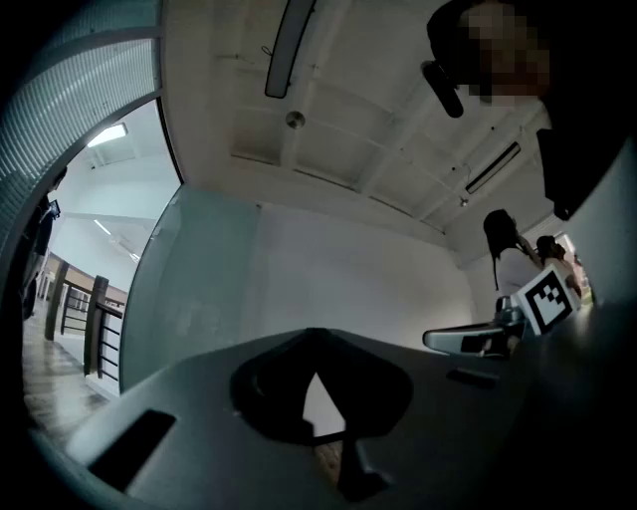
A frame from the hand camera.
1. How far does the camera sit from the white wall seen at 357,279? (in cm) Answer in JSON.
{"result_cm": 170.6}
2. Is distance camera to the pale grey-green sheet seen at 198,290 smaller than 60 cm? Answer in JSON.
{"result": false}
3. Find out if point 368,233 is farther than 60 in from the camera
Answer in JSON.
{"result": true}
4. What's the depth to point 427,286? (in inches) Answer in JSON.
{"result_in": 83.0}
